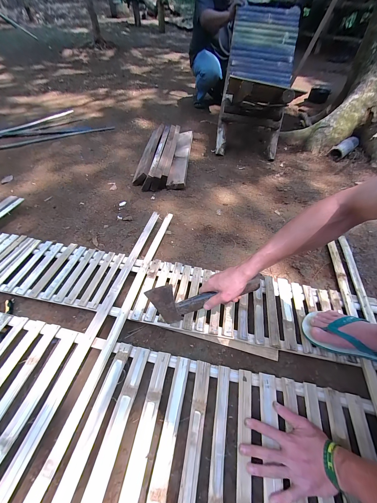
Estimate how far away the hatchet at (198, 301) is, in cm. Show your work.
Edge pixels: (154, 306), (263, 277)
True span ≈ 27.4 cm
Span in pixels = √((263 − 154)² + (306 − 277)²) = 113 px
Focal length ≈ 200 px
Distance = focal length × true span / span in pixels = 200 × 27.4 / 113 = 48.5 cm
